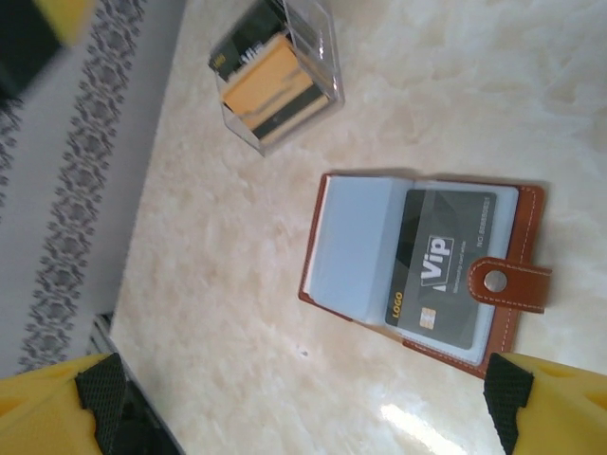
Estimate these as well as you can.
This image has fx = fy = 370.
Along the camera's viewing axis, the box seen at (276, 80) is thirty centimetres out.
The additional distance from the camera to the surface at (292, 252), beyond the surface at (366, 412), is eight centimetres.
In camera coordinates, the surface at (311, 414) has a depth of twenty-eight centimetres.
